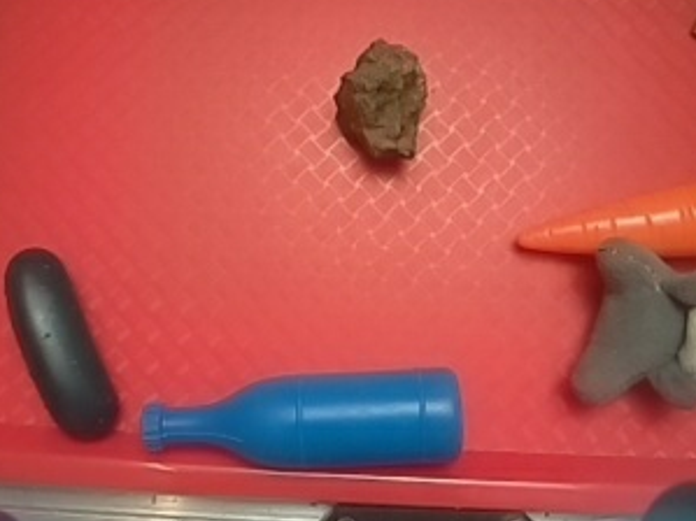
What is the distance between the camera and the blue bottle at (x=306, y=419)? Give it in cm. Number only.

27.9

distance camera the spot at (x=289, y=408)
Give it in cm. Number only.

28.1

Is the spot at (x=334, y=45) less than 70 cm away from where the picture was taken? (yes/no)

Yes

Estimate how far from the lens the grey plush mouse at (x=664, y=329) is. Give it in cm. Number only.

28.5

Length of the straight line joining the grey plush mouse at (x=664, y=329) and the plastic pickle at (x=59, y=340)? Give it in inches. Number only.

8.9

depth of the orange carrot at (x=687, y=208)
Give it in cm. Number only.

30.2

